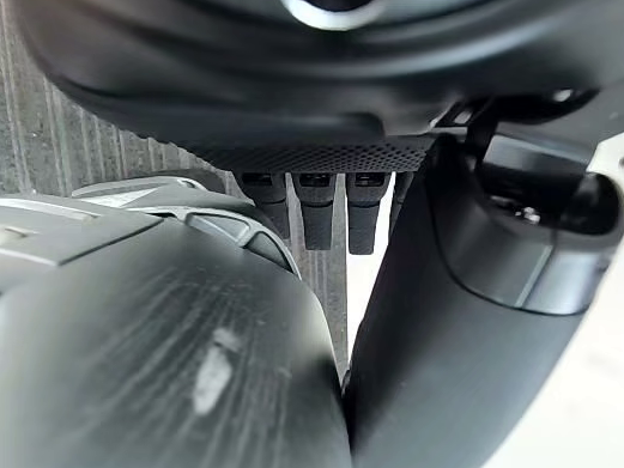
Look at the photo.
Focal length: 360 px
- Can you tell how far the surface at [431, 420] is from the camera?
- 7.6 cm
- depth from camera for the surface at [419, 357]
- 6.9 cm
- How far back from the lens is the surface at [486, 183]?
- 6.1 cm
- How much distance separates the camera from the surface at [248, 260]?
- 11.0 cm
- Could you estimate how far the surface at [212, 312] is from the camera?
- 8.7 cm
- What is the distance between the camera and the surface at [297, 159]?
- 9.9 cm
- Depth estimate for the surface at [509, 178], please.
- 6.0 cm
